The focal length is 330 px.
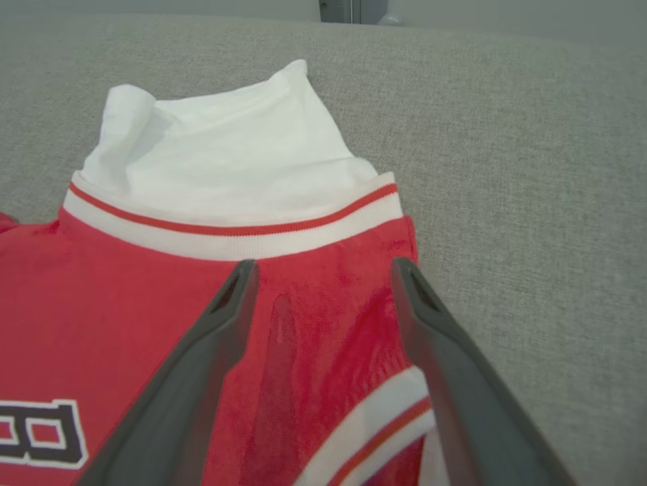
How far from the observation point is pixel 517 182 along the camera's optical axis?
0.158 meters

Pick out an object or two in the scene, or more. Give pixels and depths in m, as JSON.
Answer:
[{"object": "white sleeve", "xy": [218, 154], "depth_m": 0.175}]

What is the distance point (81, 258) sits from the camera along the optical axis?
0.152 metres

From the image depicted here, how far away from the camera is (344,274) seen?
13.9cm

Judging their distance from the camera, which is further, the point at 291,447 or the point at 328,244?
the point at 328,244

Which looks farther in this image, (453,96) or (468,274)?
(453,96)

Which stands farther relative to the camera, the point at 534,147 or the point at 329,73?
the point at 329,73

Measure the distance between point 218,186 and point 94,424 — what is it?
112 mm

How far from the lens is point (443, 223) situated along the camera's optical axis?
0.150m

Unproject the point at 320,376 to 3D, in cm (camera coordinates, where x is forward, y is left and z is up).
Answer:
(12.5, 0.1, -5.0)

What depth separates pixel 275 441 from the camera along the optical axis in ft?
0.387

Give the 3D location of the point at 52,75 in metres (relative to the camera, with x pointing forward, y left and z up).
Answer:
(0.214, 0.186, 0.115)

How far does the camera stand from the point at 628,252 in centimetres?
14.1

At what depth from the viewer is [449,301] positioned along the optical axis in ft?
0.445

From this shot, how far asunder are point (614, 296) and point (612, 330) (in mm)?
14

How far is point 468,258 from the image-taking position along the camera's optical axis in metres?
0.143

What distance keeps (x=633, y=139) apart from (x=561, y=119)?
36 mm

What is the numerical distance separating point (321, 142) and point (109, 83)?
0.149 metres
